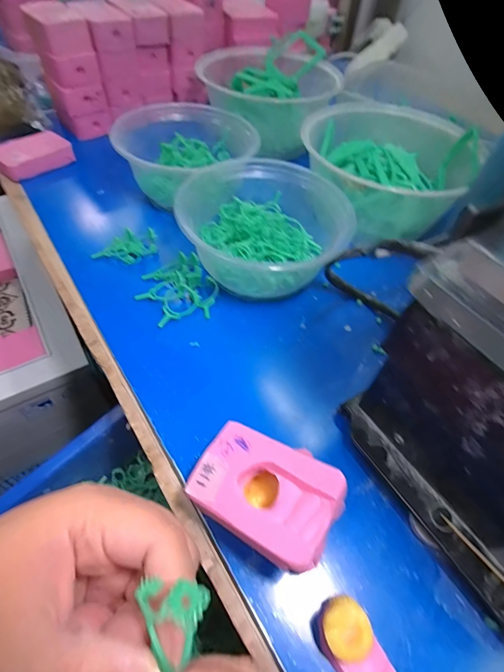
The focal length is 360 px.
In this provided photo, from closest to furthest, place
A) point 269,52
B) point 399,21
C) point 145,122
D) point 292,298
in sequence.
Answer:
point 292,298 < point 145,122 < point 269,52 < point 399,21

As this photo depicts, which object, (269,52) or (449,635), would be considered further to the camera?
(269,52)

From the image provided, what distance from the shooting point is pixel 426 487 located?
0.657 ft

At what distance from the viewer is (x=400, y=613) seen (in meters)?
0.177

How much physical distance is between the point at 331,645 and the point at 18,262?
59.9 centimetres

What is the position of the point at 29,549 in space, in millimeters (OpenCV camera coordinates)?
(-78, 74, 125)

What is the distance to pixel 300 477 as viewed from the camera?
0.172 meters

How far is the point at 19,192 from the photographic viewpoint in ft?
1.207

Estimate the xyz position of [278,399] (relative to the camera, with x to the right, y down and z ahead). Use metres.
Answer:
(0.019, 0.045, 0.256)

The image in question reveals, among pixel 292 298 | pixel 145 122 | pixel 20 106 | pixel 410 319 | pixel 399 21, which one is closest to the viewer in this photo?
pixel 410 319

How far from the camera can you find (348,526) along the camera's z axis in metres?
0.197

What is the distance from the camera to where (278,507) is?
0.169 metres

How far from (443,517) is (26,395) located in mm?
424

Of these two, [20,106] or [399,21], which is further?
[399,21]

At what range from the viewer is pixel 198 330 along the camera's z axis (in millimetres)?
276

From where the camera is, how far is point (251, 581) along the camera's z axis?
182mm

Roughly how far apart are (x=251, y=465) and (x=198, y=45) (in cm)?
51.7

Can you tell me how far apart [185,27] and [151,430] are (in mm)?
469

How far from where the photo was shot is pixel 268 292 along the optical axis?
286 mm

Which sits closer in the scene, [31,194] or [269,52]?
[31,194]

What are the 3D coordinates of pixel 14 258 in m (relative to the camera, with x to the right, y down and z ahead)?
(-0.358, -0.116, 0.541)

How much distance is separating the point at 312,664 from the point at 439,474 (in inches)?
4.26

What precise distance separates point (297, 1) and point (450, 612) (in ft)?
2.169
